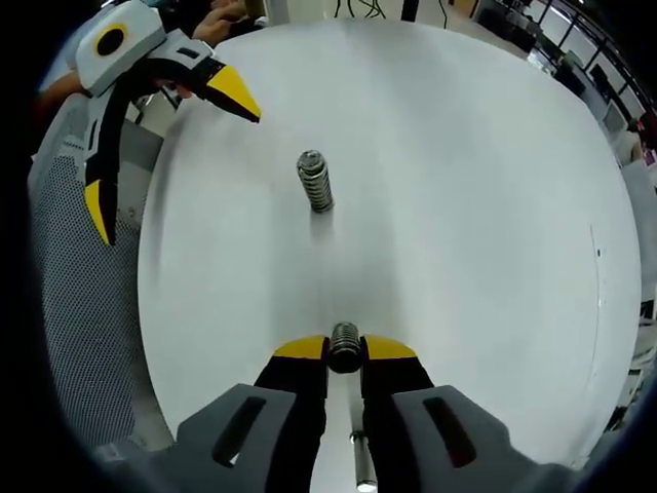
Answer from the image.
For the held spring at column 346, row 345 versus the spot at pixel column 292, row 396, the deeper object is the held spring at column 346, row 345.
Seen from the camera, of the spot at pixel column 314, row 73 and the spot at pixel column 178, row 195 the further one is the spot at pixel column 314, row 73.
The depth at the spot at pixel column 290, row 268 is fourteen centimetres.
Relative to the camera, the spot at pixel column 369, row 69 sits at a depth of nineteen centimetres.
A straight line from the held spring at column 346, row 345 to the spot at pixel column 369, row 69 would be twenty-seven centimetres long.
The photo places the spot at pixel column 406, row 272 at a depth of fourteen centimetres.
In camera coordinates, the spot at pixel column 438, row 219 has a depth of fifteen centimetres.
